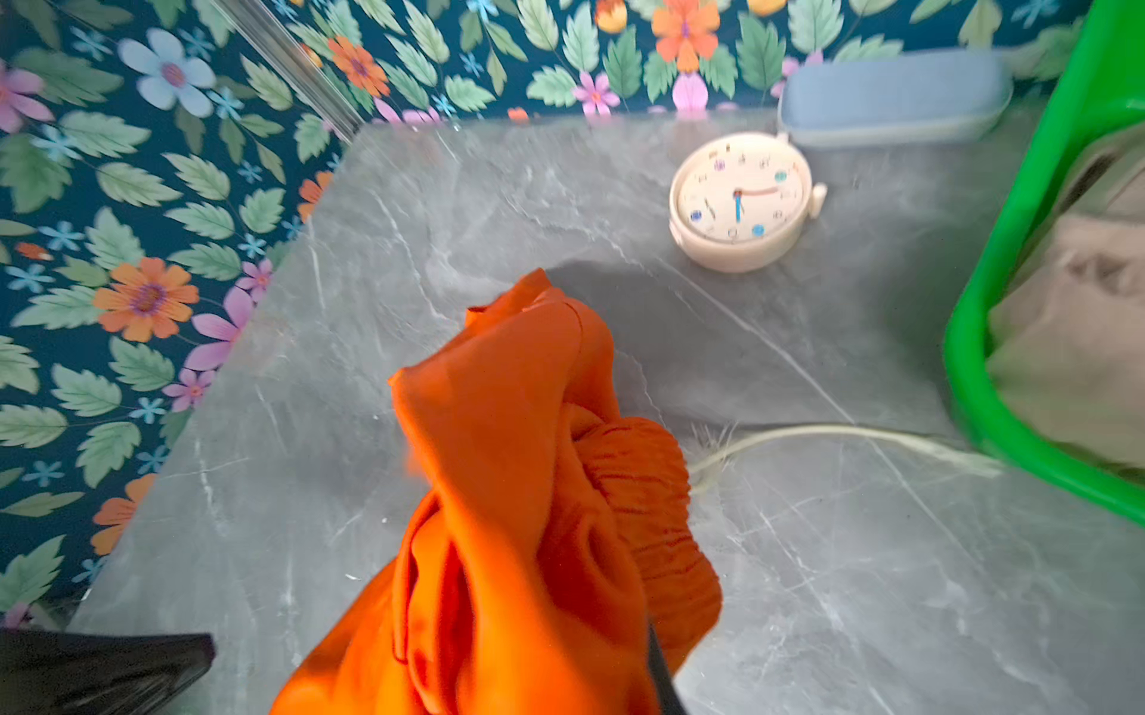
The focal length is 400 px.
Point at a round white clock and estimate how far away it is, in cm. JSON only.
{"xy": [745, 197], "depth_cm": 36.9}
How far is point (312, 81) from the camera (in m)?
0.638
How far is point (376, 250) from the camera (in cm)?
54.0
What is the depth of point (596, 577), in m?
0.083
